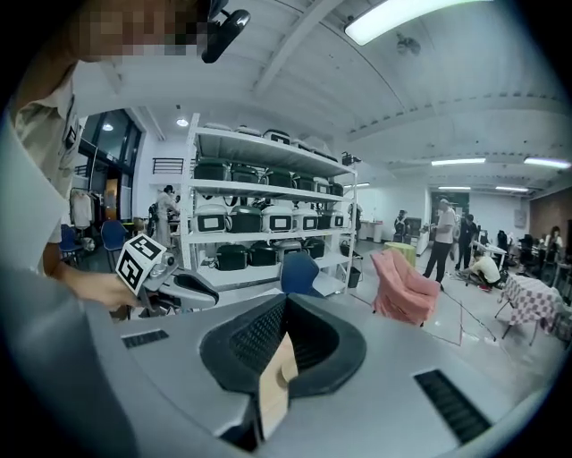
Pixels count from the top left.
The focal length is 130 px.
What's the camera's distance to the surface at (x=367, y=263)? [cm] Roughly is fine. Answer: 308 centimetres
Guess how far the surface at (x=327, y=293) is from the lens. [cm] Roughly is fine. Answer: 167 centimetres
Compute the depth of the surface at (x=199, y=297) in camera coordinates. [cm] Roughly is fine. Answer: 20 centimetres
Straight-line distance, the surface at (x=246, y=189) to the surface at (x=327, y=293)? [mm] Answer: 1618 millimetres
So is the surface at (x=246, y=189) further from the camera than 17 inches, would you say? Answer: Yes
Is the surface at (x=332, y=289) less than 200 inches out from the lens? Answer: Yes
